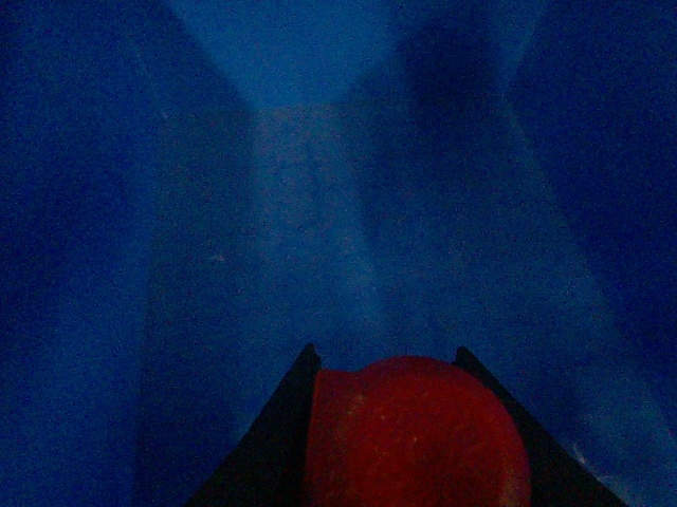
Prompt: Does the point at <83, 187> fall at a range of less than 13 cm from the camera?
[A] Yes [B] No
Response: [B]

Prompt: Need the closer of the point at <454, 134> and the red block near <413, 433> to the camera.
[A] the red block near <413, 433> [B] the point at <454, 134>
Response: [A]

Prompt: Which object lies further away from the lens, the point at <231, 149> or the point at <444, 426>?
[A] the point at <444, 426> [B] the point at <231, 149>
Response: [B]

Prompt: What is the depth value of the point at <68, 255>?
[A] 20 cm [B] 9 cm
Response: [A]

